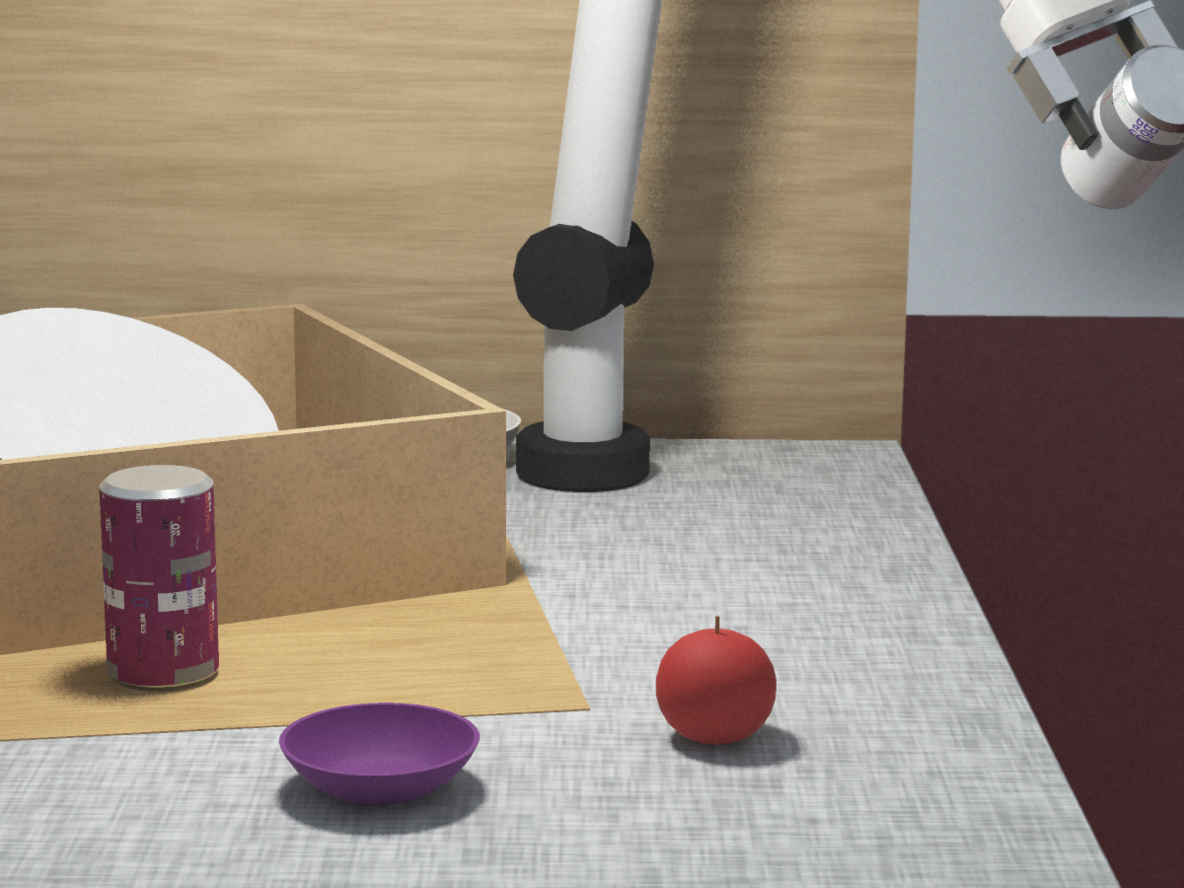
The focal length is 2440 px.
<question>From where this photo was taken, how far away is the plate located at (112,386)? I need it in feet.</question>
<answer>roughly 5.7 feet</answer>
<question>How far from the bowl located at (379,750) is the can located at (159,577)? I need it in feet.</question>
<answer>roughly 0.6 feet</answer>
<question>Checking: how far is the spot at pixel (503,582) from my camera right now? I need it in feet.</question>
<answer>roughly 5.4 feet</answer>
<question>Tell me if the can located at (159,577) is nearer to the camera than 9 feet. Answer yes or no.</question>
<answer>yes</answer>
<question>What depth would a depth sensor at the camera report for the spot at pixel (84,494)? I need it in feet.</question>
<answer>roughly 4.9 feet</answer>
